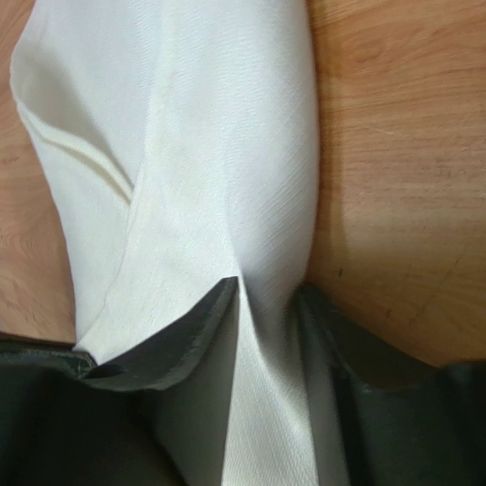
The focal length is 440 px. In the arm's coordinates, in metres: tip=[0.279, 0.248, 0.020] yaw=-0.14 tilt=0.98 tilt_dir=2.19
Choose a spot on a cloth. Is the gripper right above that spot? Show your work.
Cloth: pixel (163, 85)
Where the gripper would land: (272, 291)
Error right in the picture ≈ -0.067 m
Error up in the picture ≈ 0.073 m
Picture right, in the arm's axes = (cos(yaw), sin(yaw)) = (cos(-0.14), sin(-0.14)) = (0.990, -0.140)
Picture up, in the arm's axes = (-sin(yaw), cos(yaw)) = (0.140, 0.990)
Move = error right · picture right + error up · picture up = -0.067 · (0.990, -0.140) + 0.073 · (0.140, 0.990) = (-0.056, 0.082) m
Goal = tip + move = (0.279, 0.248) + (-0.056, 0.082) = (0.223, 0.330) m
Length of the move = √((-0.056)² + 0.082²) = 0.099 m
Lined up (within 0.02 m)? 0.099 ≥ 0.02, so no
